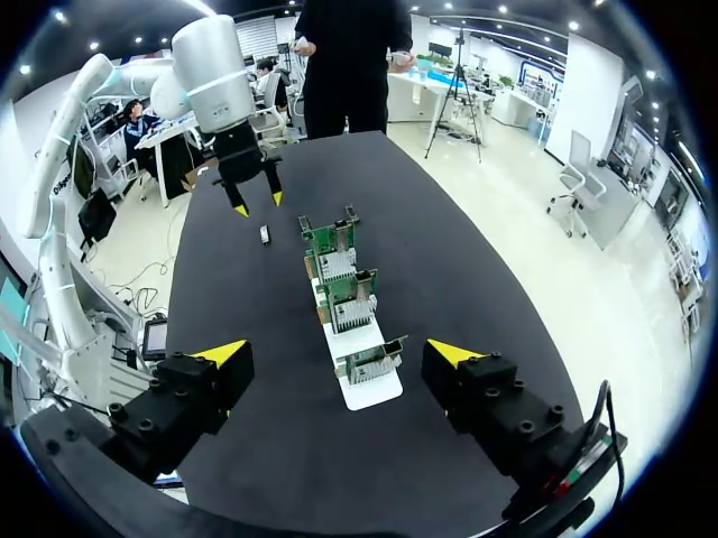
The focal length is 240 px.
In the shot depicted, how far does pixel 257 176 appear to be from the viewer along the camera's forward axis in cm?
62.7

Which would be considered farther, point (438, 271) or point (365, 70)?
point (365, 70)

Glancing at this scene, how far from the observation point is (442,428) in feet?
0.802

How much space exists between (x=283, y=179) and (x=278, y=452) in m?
0.611

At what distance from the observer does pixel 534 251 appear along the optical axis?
1.377 metres

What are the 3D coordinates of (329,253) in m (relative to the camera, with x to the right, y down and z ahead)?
(-0.022, -0.011, 0.308)

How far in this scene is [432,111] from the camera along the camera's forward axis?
2.708m

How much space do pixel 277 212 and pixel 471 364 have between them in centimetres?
51.4

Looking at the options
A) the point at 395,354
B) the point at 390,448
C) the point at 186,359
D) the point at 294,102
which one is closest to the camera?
the point at 186,359

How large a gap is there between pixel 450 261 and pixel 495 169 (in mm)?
2392

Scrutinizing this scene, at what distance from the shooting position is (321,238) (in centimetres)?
28.4

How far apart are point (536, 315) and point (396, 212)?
363 millimetres

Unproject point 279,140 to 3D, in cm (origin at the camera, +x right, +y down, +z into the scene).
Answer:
(-74.8, -137.7, 236.5)

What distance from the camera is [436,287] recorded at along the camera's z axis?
383 millimetres

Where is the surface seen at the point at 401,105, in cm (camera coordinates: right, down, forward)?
(73.0, -207.9, 259.8)

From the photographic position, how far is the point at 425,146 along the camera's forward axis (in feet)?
7.626

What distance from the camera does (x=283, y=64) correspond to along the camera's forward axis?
2.258 meters

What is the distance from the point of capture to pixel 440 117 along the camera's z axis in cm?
212.5

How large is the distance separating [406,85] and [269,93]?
1767mm

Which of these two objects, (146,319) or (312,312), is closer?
(312,312)

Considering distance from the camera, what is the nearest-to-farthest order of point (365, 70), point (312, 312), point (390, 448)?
1. point (390, 448)
2. point (312, 312)
3. point (365, 70)

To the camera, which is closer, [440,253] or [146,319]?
[440,253]

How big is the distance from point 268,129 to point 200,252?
2.144 meters
